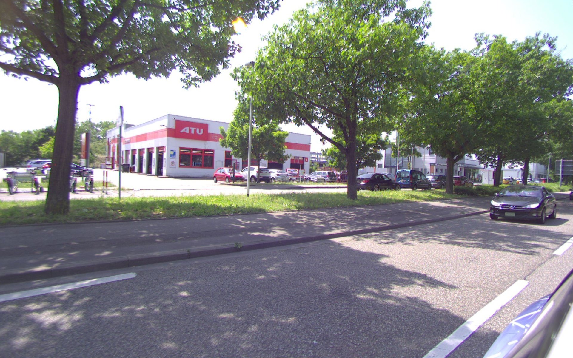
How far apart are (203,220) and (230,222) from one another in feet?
2.73

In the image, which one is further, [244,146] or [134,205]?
[244,146]

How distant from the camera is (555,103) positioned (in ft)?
70.6

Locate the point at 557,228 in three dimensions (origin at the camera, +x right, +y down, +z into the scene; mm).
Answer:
(8787, 1614, 9475)

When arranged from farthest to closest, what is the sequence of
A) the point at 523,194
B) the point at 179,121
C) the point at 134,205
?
1. the point at 179,121
2. the point at 523,194
3. the point at 134,205

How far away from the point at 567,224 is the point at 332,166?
78.4ft

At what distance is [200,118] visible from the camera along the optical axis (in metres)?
36.3

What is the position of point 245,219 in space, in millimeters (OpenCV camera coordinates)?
(-1059, 1220, 8520)

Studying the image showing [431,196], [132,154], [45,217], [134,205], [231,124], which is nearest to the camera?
[45,217]

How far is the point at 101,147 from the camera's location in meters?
66.9

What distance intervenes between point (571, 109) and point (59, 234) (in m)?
29.9

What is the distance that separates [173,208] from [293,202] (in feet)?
16.1

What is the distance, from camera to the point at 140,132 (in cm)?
4266

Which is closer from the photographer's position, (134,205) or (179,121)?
(134,205)

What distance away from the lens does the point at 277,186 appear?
2386cm

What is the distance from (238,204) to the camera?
34.1ft

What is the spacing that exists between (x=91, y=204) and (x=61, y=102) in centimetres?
282

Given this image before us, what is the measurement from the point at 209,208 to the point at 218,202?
57.7 inches

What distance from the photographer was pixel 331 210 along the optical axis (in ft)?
36.5

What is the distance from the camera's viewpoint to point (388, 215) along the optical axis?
10541 millimetres

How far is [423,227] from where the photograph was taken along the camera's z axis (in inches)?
365

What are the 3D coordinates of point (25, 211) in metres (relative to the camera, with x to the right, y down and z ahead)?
(-6.24, 0.84, 7.20)
